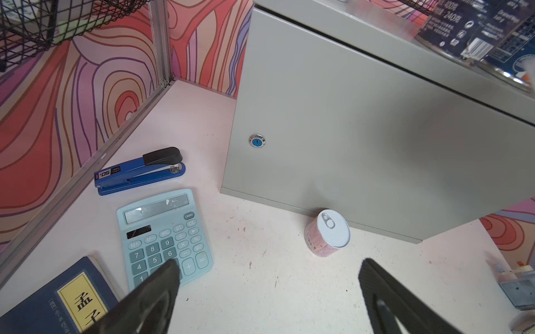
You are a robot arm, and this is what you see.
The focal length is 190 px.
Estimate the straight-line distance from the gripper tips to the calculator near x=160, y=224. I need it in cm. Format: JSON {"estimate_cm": 30}
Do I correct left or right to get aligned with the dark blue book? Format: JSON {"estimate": "left"}
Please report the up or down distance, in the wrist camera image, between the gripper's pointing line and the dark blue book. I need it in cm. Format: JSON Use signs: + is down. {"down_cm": 18}
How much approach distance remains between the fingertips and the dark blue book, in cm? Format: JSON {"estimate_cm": 8}
